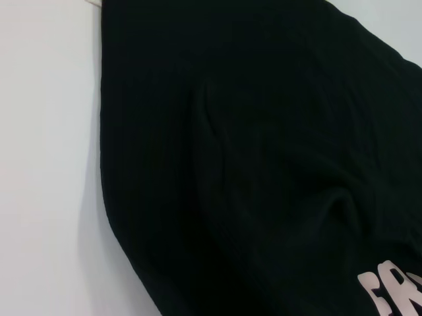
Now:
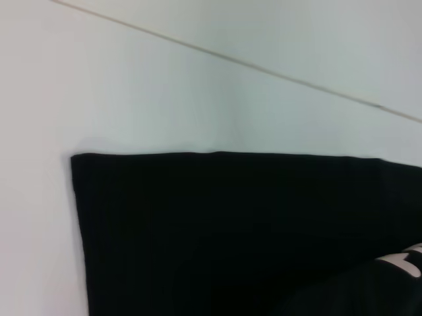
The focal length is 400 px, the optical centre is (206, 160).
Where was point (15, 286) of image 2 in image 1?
[32, 302]
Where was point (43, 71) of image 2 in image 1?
[84, 72]
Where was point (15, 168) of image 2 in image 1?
[45, 169]
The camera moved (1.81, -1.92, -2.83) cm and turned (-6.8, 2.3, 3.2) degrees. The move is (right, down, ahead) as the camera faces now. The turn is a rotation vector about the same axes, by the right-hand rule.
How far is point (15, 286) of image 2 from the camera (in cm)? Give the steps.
Match in image 1: (32, 302)
Lens distortion: small
With the camera's turn undone = (32, 302) rotated by (6.8, -2.3, -3.2) degrees = (26, 262)
Parallax in y = 262 - 286 = -24 px
Pixels from centre = 262 - 160 = 102 px
Depth = (focal length * move down - pixels from centre * move ahead) / parallax = (400 * (-1.92) - 102 * (-2.83)) / (-24) = (-768 - (-288.66)) / (-24) = -479.34 / (-24) = 20.0 cm
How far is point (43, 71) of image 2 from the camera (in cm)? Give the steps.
Match in image 1: (84, 72)
Lens distortion: small
With the camera's turn undone = (84, 72) rotated by (6.8, -2.3, -3.2) degrees = (55, 27)
Parallax in y = 27 - 71 = -44 px
Pixels from centre = 27 - 160 = -133 px
Depth = (focal length * move down - pixels from centre * move ahead) / parallax = (400 * (-1.92) - (-133) * (-2.83)) / (-44) = (-768 - 376.39) / (-44) = -1144.39 / (-44) = 26.0 cm
